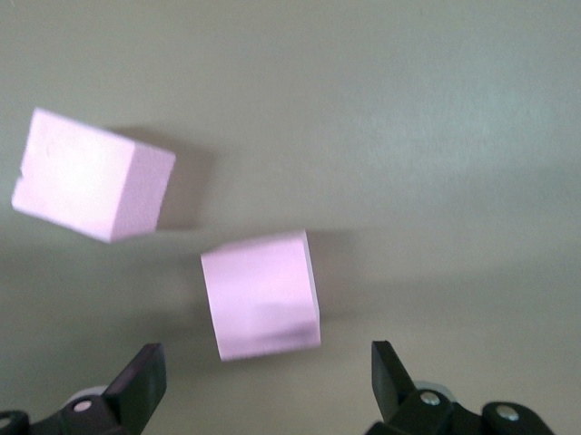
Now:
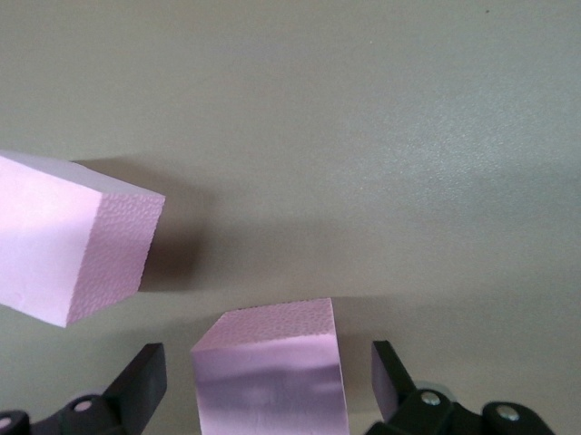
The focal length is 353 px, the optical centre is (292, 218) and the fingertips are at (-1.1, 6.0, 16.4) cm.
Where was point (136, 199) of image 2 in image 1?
[156, 154]
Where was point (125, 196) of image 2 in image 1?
[149, 150]
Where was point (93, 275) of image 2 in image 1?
[128, 207]
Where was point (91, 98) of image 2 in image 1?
[115, 77]
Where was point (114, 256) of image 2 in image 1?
[141, 196]
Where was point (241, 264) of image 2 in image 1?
[234, 208]
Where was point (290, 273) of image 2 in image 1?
[273, 213]
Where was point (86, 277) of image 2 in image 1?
[123, 208]
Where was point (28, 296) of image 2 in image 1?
[82, 219]
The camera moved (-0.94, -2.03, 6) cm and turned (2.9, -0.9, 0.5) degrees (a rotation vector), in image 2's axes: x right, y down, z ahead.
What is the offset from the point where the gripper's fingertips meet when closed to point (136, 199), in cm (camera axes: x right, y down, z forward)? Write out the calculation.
In image 1: (156, 154)
Lens distortion: small
Corrected for the turn = (156, 154) rotated by (-2.9, 0.9, -0.5) degrees = (163, 174)
Parallax in x = 163 - 136 = 27 px
Pixels from centre = 163 - 292 = -129 px
Depth = (focal length * move right - pixels from centre * move ahead) / parallax = (353 * (-0.94) - (-129) * 6) / 27 = (-331.82 - (-774)) / 27 = 442.18 / 27 = 16.4 cm
Right of the camera = (x - centre x) * depth / focal length = (136 - 292) * 16.4 / 353 = -7.2 cm
Down from the camera = (y - centre y) * depth / focal length = (199 - 218) * 16.4 / 353 = -0.9 cm
Offset = (right, down, depth) - fingertips = (-7.2, -0.9, 16.4) - (-1.1, 6.0, 16.4) = (-6.1, -6.9, 0.0) cm
Is that point where the fingertips would close? no
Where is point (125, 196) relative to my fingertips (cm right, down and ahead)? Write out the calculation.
In image 1: (149, 150)
Lens distortion: small
Corrected for the turn = (149, 150) rotated by (-2.9, 0.9, -0.5) degrees = (156, 170)
Parallax in x = 156 - 125 = 31 px
Pixels from centre = 156 - 292 = -136 px
Depth = (focal length * move right - pixels from centre * move ahead) / parallax = (353 * (-0.94) - (-136) * 6) / 31 = (-331.82 - (-816)) / 31 = 484.18 / 31 = 15.6 cm
Right of the camera = (x - centre x) * depth / focal length = (125 - 292) * 15.6 / 353 = -7.4 cm
Down from the camera = (y - centre y) * depth / focal length = (196 - 218) * 15.6 / 353 = -1.0 cm
Offset = (right, down, depth) - fingertips = (-7.4, -1.0, 15.6) - (-1.1, 6.0, 16.4) = (-6.3, -7.0, -0.8) cm
Is that point where the fingertips would close? no
